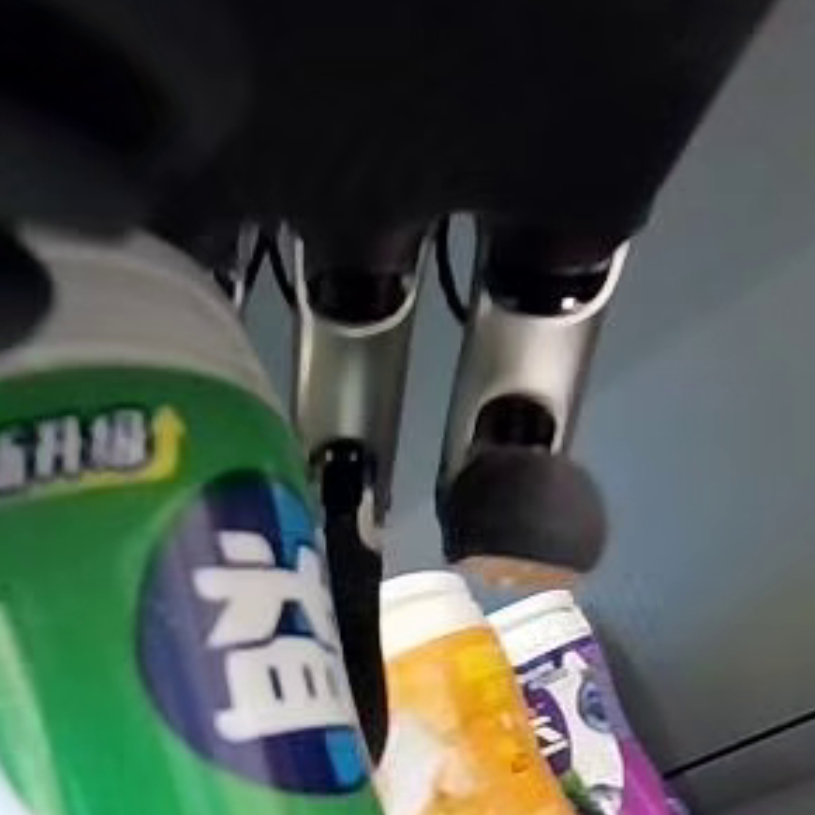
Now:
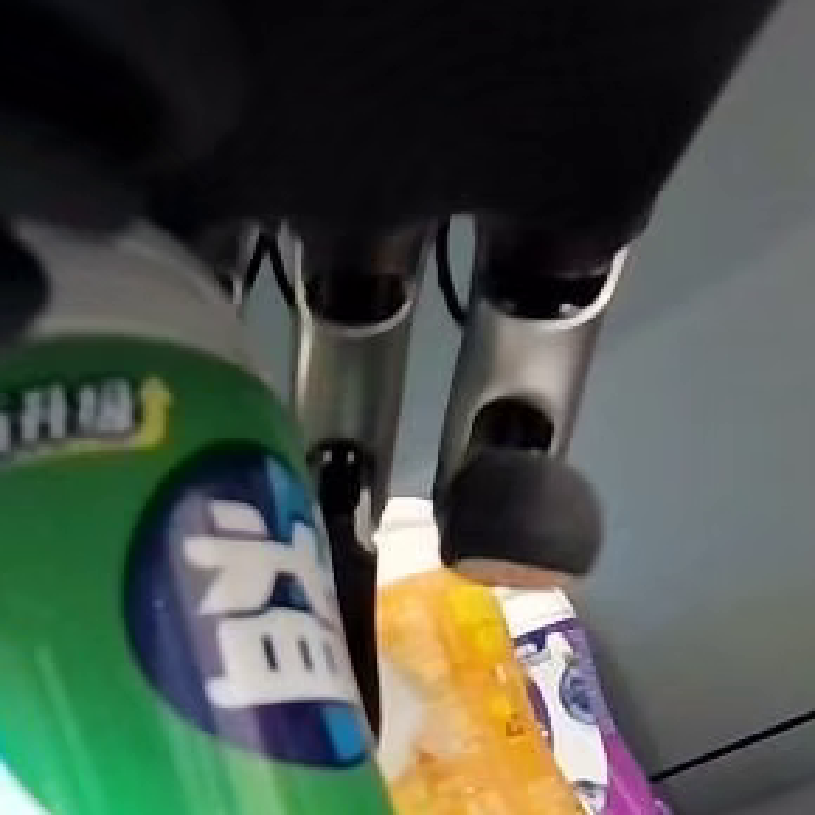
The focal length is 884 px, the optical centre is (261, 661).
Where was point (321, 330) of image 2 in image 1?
on the gripper
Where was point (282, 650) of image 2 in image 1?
moved
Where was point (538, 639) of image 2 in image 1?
[555, 658]
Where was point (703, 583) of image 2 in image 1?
[713, 598]
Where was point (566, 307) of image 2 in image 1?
on the gripper
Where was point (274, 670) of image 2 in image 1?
moved
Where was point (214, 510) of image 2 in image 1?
moved
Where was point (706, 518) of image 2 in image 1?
[715, 538]
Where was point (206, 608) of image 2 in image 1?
moved
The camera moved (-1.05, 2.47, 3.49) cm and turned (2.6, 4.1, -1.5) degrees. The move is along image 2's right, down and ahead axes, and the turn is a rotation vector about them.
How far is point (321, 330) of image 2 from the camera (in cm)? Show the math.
Same point in image 1: it moves with the camera, so can't triangulate
Depth ≈ 11.3 cm
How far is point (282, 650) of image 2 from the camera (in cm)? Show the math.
Same point in image 1: it moved, so can't triangulate
Depth ≈ 6.8 cm
